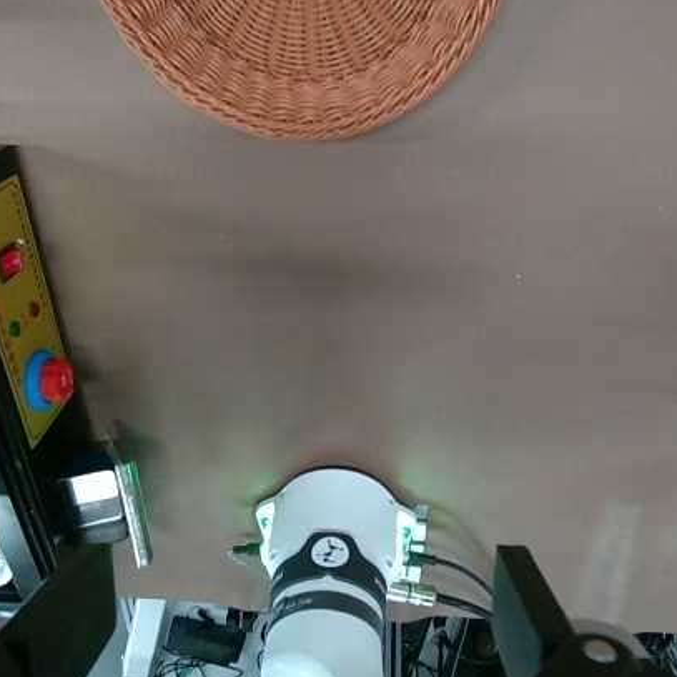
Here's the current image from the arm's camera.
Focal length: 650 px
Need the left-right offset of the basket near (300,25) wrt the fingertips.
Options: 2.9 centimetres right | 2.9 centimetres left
2.9 centimetres left
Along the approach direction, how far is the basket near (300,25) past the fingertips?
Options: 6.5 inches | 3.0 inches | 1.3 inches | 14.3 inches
14.3 inches
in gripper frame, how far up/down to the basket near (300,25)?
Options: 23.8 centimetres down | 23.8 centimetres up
23.8 centimetres up
